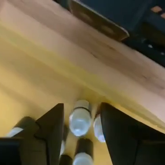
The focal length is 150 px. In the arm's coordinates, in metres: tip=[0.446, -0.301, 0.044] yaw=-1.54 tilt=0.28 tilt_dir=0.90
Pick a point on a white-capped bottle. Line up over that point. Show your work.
White-capped bottle: pixel (80, 120)
Where the gripper would land: (88, 98)
Gap right in the picture ≈ -0.003 m
Gap up in the picture ≈ -0.009 m
Picture right, in the arm's axes = (cos(yaw), sin(yaw)) = (cos(-1.54), sin(-1.54)) = (0.031, -1.000)
Picture up, in the arm's axes = (-sin(yaw), cos(yaw)) = (1.000, 0.031)
Move = gap right × picture right + gap up × picture up = -0.003 × (0.031, -1.000) + (-0.009) × (1.000, 0.031) = (-0.009, 0.003) m
New position = tip + move = (0.446, -0.301) + (-0.009, 0.003) = (0.437, -0.298) m
Length of the move = √((-0.009)² + 0.003²) = 0.009 m
Lined up before the move (within 0.02 m)? 0.009 < 0.02, so yes
